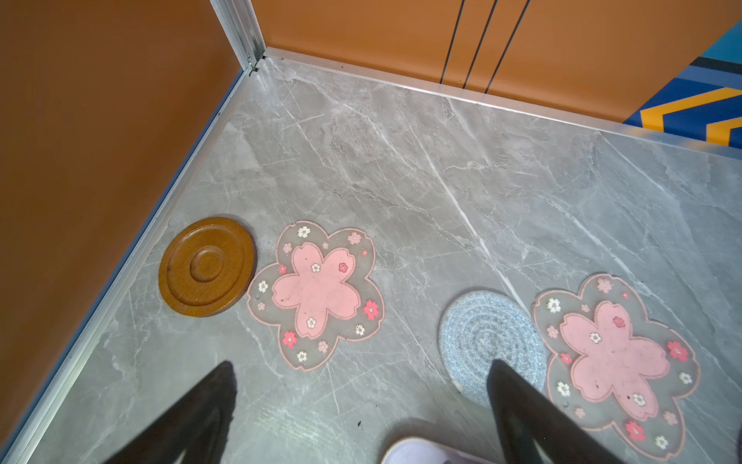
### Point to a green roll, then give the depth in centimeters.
This photo doesn't show any green roll.

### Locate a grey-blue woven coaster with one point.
<481, 337>

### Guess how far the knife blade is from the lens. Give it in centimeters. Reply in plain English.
I can't tell, because I don't see any knife blade.

